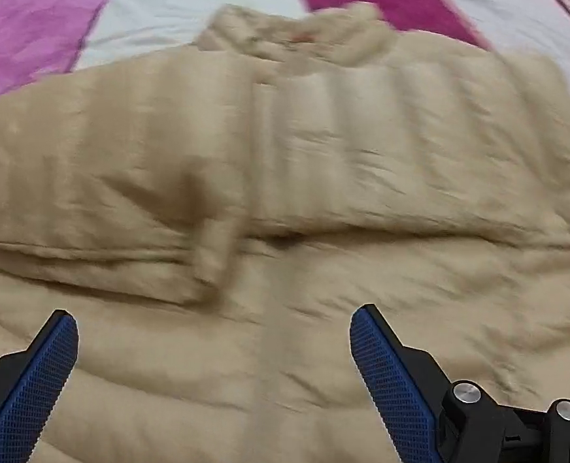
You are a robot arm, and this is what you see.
Query: Tell me how far it is between the beige puffer jacket at x=284, y=349 and the surface at x=146, y=71.
Result: Roughly 17.8 cm in a straight line.
Query: I'd like to know the distance between the surface at x=107, y=445 and the surface at x=179, y=335.
Result: My estimate is 7.0 cm.
Query: Depth reading at the beige puffer jacket at x=284, y=349?
Result: Close to 19.0 cm.
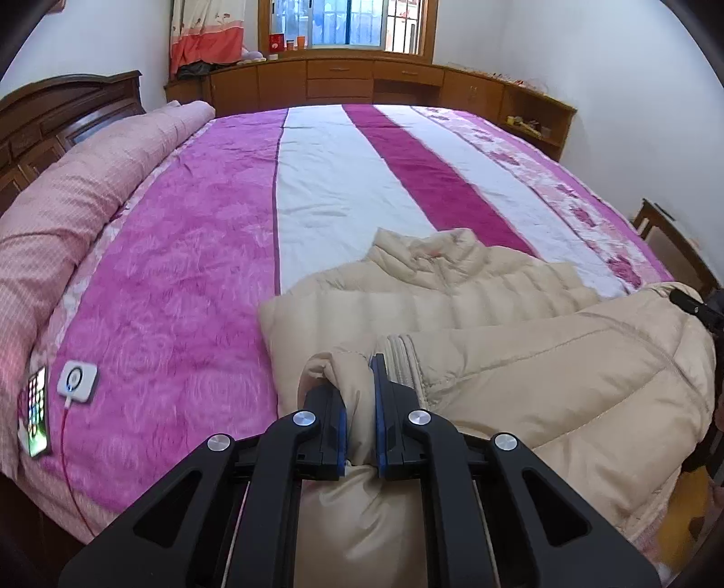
Query: Tell me how far it is between the surface at x=429, y=458 and the surface at x=531, y=136.
Result: Roughly 251.2 cm in a straight line.
Query: I'd like to know the distance between the surface at x=251, y=430 and the surface at x=447, y=135.
Result: My estimate is 113.2 cm.
Query: Depth reading at the surface at x=429, y=458?
Result: Close to 6.2 cm.
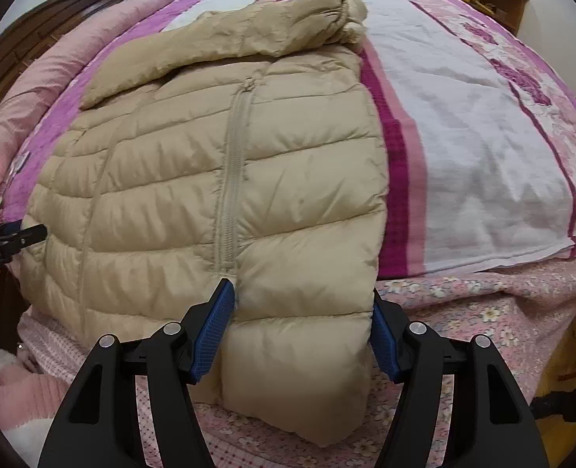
Query: Tell me how far it is between the surface at x=340, y=76 and the surface at x=128, y=239.
Result: Roughly 19.7 cm in a straight line.
Query: I'd like to know the distance between the pink patterned sheet at x=473, y=310 and the surface at x=228, y=218.
Result: My estimate is 16.8 cm.
Query: Depth reading at the pink patterned sheet at x=473, y=310?
Result: Close to 11.8 cm.
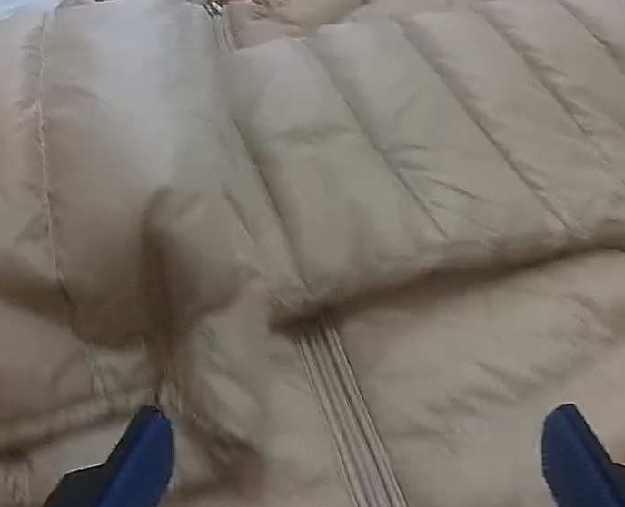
Query: Tell me how far it is between the surface at x=380, y=420 and the surface at x=514, y=433.
Result: Roughly 4.0 cm in a straight line.
Query: I'd like to know the distance between the surface at x=428, y=500 and the surface at x=262, y=248.
Result: My estimate is 9.0 cm.
Query: Depth reading at the surface at x=380, y=420?
Result: Close to 15.7 cm.
